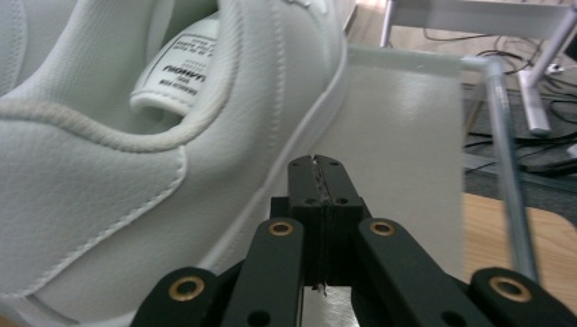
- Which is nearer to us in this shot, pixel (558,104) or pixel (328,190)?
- pixel (328,190)
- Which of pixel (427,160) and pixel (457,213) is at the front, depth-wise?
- pixel (457,213)
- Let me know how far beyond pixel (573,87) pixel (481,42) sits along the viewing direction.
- 0.34 m
